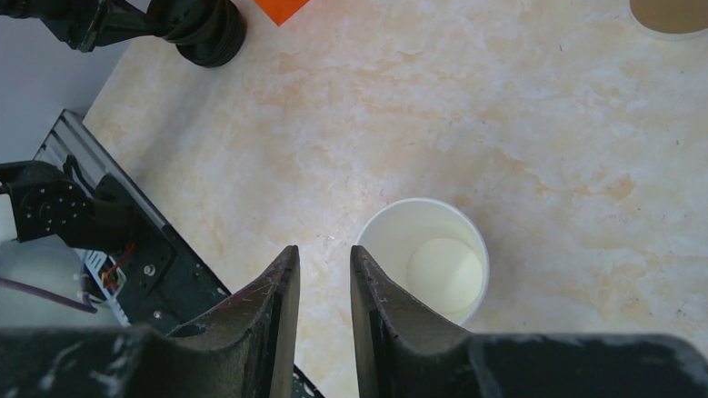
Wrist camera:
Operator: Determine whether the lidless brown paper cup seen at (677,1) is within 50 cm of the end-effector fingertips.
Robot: Yes.
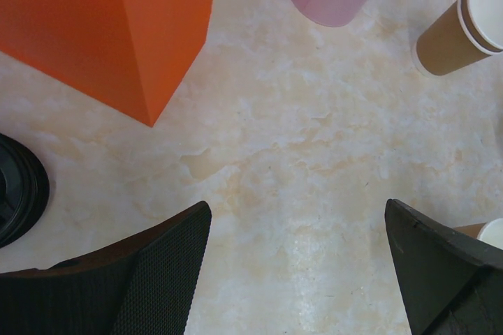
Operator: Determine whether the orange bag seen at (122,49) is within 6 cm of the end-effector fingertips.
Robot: No.
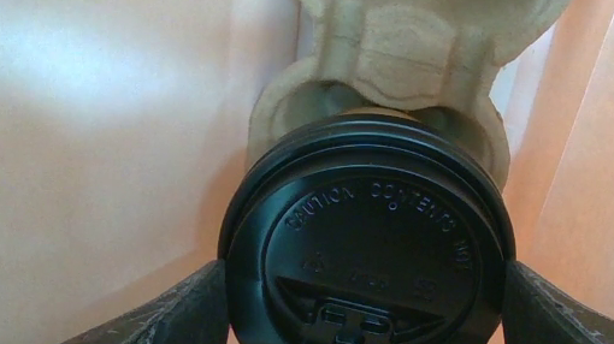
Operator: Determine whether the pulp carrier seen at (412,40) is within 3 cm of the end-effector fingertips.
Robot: No.
